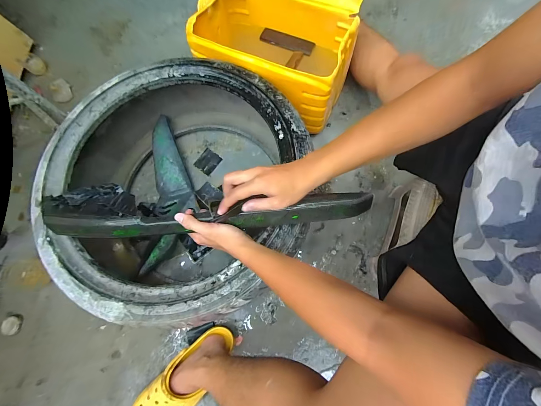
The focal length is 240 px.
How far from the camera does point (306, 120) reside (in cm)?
66.4

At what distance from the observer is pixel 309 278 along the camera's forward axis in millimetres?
306

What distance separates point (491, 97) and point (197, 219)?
41.4cm

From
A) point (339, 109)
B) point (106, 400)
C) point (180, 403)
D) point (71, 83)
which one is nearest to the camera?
point (180, 403)

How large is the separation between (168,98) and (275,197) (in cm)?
56.1

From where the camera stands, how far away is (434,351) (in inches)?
8.15

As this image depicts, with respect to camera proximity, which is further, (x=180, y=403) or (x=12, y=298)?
(x=12, y=298)

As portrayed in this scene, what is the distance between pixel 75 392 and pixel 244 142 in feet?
2.555

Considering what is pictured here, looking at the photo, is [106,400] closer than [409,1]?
Yes

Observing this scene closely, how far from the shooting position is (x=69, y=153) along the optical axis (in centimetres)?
52.1

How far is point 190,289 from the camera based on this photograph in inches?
16.94

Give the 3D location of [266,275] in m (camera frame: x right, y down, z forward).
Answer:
(-0.006, 0.100, 0.337)

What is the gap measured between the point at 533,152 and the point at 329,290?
25.0 centimetres

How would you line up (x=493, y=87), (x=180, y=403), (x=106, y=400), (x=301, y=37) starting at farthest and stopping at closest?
(x=301, y=37), (x=106, y=400), (x=180, y=403), (x=493, y=87)

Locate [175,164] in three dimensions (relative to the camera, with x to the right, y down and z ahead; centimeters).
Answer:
(-27.4, -11.0, 70.1)

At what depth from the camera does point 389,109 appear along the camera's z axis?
0.310 meters

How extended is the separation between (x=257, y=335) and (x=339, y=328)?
0.416 m

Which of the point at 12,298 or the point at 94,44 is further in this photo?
the point at 94,44

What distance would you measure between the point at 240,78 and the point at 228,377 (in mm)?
588

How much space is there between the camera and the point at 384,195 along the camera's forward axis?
27.09 inches

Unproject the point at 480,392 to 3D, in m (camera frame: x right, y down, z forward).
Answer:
(0.135, 0.122, 0.156)

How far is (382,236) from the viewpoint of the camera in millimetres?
655

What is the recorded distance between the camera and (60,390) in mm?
591
